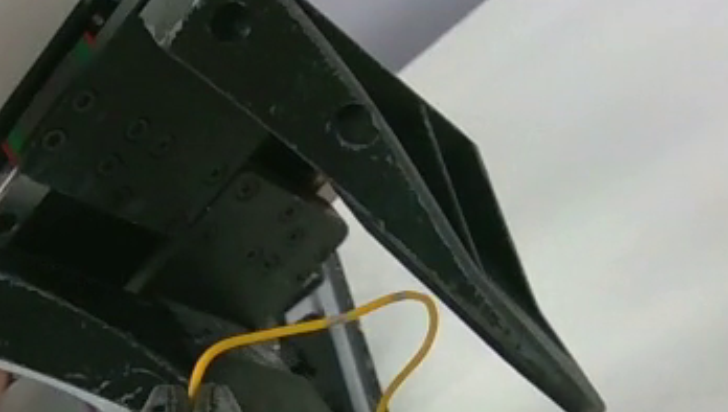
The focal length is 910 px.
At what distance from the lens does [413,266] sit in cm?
18.9

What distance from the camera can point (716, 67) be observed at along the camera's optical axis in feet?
1.78

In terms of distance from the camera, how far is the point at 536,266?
0.54 metres

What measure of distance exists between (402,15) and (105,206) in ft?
1.93

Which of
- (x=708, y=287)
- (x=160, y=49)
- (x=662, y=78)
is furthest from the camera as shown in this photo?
(x=662, y=78)

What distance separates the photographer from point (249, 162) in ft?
0.69

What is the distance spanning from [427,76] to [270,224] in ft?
1.63

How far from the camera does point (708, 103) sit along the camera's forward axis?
534mm

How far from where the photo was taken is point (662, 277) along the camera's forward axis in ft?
1.60

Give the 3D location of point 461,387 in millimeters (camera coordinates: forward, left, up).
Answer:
(522, -53, -103)

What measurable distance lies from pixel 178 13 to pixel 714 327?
363mm

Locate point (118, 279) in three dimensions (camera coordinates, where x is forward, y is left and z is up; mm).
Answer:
(211, 59, -17)

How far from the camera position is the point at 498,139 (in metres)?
0.62

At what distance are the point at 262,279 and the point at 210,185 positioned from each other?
0.04 meters

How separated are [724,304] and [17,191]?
1.209 feet

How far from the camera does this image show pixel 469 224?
22.0cm

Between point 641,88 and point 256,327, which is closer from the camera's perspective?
point 256,327

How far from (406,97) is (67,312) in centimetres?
8.9

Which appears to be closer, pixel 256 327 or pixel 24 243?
pixel 24 243

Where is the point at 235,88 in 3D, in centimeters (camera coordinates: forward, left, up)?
(17.0, 2.4, 2.2)

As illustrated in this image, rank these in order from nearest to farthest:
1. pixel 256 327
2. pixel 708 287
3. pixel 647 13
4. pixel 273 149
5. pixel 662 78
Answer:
pixel 273 149 → pixel 256 327 → pixel 708 287 → pixel 662 78 → pixel 647 13

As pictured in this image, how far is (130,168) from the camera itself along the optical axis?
18.9 cm
